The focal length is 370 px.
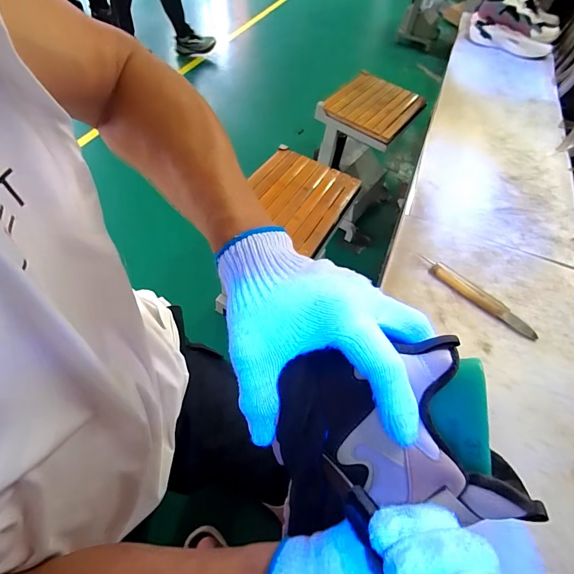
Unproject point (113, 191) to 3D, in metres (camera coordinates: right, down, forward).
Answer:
(-0.617, -0.341, 1.297)

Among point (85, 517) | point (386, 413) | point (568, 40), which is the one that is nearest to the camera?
point (386, 413)

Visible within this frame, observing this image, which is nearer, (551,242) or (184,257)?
(551,242)

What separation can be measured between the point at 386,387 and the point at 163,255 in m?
1.249

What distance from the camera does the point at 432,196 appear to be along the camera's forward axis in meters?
0.672

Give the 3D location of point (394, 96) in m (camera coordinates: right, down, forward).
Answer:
(0.414, -0.740, 1.385)

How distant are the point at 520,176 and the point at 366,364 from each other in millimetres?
727

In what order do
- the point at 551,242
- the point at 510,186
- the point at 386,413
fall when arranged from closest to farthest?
the point at 386,413 → the point at 551,242 → the point at 510,186

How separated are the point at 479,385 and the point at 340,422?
9.3 centimetres

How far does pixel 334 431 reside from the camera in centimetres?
25.0

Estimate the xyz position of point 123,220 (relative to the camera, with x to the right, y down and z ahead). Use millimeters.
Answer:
(-596, -245, 1334)

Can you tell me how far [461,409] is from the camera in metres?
0.244

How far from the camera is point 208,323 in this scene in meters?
1.314

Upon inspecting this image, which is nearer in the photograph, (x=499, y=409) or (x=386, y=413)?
(x=386, y=413)

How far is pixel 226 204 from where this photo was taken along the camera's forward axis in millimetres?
283

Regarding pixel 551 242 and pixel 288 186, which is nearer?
pixel 551 242

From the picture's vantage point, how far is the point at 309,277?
253 mm

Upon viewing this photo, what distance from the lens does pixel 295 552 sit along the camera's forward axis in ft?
0.789

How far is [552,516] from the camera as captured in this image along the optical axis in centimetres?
39.5

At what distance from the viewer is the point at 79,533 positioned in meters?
0.338

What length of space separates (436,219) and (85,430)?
1.929 ft

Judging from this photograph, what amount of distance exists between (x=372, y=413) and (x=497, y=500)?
0.296ft

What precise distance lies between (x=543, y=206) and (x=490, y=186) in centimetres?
10.0
